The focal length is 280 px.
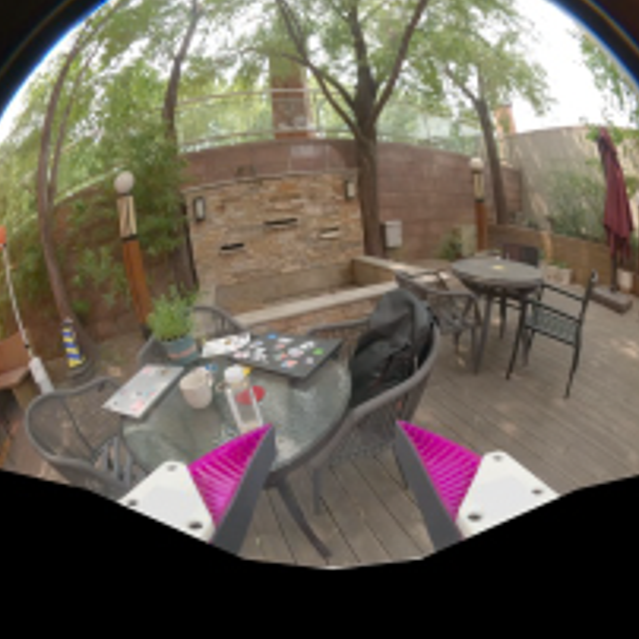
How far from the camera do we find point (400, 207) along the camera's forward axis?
4.506 metres

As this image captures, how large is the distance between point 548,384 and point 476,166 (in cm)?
359.3

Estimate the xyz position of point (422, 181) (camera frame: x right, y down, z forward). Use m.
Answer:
(1.909, -2.603, 4.491)

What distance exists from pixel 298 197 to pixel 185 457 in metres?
3.844

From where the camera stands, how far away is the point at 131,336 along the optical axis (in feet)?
10.694

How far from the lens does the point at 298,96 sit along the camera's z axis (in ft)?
10.820

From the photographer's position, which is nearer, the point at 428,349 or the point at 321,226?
the point at 428,349

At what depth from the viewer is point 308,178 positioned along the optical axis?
12.192 ft

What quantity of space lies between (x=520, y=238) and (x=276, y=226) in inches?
182.02

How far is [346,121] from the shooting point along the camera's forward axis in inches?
131.41

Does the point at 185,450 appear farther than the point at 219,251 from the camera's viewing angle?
No

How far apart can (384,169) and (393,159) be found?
293mm

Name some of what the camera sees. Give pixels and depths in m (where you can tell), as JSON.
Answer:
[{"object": "dark chair", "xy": [359, 434]}, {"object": "potted green plant", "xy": [175, 321], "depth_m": 0.970}, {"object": "brick wall", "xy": [279, 213], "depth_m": 3.742}, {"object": "glass-topped patio table", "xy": [175, 419]}, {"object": "folded red umbrella", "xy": [615, 204]}]

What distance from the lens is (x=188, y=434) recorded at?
0.623 meters

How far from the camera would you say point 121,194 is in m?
2.118

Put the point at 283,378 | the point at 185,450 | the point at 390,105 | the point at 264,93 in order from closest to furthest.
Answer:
the point at 185,450 → the point at 283,378 → the point at 264,93 → the point at 390,105

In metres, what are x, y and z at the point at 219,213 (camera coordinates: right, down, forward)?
(-1.389, -1.453, 3.445)

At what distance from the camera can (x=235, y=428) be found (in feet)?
2.132
